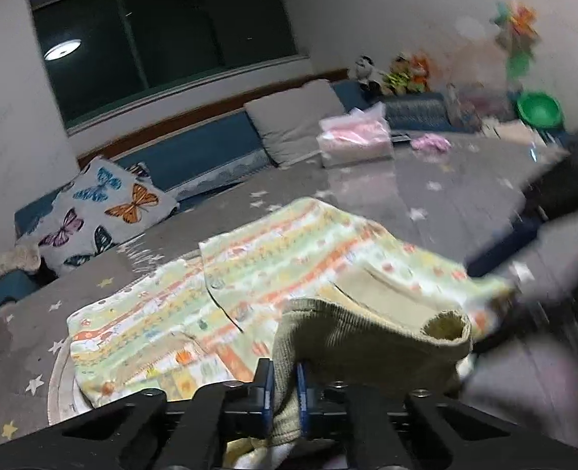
Question: Which one is deeper in the image, the patterned garment seen at (262, 270) or the spot at (230, 106)?
Answer: The spot at (230, 106)

